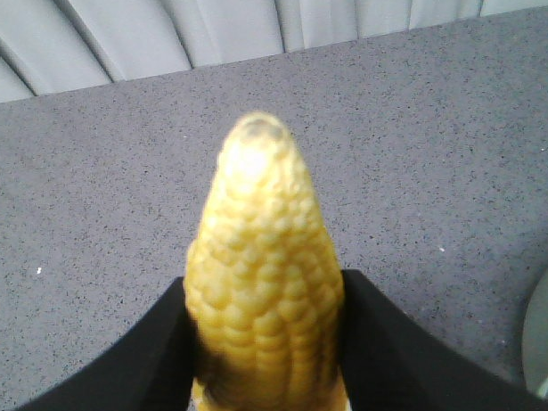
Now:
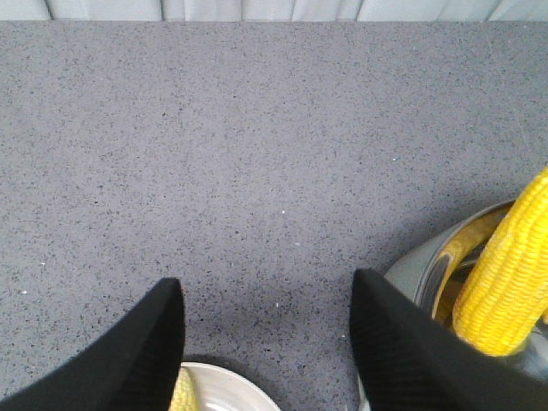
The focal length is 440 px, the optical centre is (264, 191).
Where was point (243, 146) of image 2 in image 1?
[370, 154]
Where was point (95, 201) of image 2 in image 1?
hidden
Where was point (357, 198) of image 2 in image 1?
[503, 193]
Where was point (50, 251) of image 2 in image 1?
hidden
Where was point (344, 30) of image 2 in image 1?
[467, 28]
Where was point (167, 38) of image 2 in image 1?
[289, 67]
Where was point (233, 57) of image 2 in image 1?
[352, 73]
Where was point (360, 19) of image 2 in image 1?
[484, 13]
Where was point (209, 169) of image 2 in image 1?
[338, 179]
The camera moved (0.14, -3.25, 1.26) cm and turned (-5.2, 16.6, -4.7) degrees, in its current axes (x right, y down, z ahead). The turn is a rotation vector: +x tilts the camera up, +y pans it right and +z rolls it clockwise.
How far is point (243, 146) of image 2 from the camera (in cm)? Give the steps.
Match in image 1: (370, 154)
Lens distortion: small
Without the rotation = (370, 154) rotated by (5.2, -16.6, 4.7) degrees = (245, 118)
Shift in y = 118 - 146 = -28 px
Pixels from centre = 118 - 191 = -73 px
Depth = (focal length * move down - pixels from centre * move ahead) / shift = (440 * (-3.25) - (-73) * 1.26) / (-28) = (-1430 - (-91.98)) / (-28) = -1338.02 / (-28) = 47.8 cm
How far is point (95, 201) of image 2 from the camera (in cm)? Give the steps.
Match in image 1: hidden, so can't triangulate
Depth ≈ 43.9 cm
